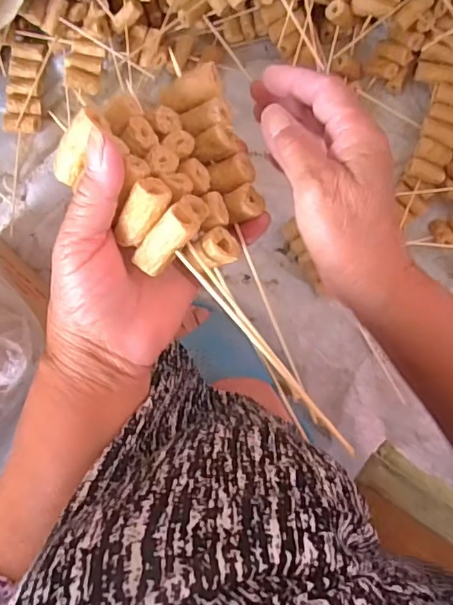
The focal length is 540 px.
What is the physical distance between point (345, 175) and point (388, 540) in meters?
0.345

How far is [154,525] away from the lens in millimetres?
173

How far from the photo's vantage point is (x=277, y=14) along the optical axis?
22.43 inches

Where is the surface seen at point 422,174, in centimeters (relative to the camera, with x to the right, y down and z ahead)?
(20.1, -13.1, 56.9)

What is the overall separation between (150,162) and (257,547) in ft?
0.639

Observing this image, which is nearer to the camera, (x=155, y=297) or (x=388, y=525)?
(x=155, y=297)

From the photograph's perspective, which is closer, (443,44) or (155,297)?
(155,297)

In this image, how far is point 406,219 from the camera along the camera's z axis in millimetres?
584

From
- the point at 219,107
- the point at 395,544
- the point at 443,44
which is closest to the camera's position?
the point at 219,107

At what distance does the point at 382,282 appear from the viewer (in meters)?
0.283

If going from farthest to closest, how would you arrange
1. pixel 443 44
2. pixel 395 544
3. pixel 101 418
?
1. pixel 443 44
2. pixel 395 544
3. pixel 101 418

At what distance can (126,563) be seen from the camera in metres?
0.158

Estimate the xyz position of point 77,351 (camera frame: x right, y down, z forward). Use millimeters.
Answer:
(-78, 25, 279)

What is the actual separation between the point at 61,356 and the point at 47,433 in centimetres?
4.0

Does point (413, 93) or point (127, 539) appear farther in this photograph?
point (413, 93)

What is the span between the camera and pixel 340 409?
574 mm

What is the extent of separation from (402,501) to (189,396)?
0.750ft

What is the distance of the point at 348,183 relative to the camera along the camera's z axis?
0.915 ft

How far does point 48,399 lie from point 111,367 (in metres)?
0.036

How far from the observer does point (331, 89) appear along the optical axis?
0.301 m

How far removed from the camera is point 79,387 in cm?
27.7

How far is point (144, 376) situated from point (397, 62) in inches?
18.19

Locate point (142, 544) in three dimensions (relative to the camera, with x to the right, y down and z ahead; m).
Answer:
(-0.026, 0.075, 0.165)
